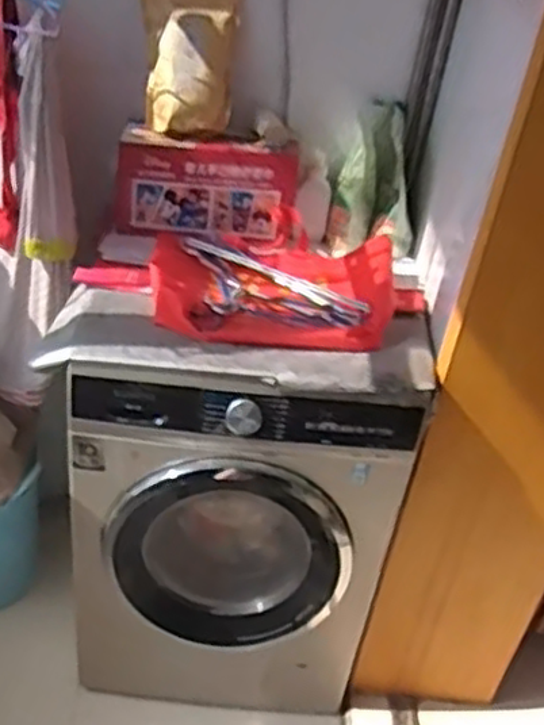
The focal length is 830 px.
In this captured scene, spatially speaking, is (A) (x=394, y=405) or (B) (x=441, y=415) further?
(B) (x=441, y=415)

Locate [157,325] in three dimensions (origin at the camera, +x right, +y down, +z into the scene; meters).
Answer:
(-0.200, -0.057, 1.474)

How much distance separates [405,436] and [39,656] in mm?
1028

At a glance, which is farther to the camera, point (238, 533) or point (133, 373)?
point (238, 533)

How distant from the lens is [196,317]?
150.1 centimetres

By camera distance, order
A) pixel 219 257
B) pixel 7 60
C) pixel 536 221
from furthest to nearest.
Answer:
pixel 219 257 > pixel 7 60 > pixel 536 221

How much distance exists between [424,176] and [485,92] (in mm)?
188

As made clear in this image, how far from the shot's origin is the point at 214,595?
5.461ft

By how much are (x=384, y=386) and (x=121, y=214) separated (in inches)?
27.31

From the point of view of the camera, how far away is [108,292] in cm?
156.3

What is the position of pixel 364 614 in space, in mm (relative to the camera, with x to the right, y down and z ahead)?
(188, 507, 1644)

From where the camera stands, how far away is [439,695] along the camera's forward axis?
1.79 metres

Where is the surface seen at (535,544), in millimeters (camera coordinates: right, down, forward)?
(501, 355, 1630)

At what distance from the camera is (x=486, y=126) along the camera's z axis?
1.74 metres

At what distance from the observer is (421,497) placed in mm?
1614

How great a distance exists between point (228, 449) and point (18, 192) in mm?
639

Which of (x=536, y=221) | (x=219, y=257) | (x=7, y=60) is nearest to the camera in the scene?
(x=536, y=221)

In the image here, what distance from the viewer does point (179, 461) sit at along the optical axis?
57.08 inches

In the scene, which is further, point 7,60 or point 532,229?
point 7,60

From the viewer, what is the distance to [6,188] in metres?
1.64

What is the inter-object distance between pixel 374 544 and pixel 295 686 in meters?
0.42

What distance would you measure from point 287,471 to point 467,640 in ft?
2.01

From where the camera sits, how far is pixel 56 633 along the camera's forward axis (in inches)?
75.39
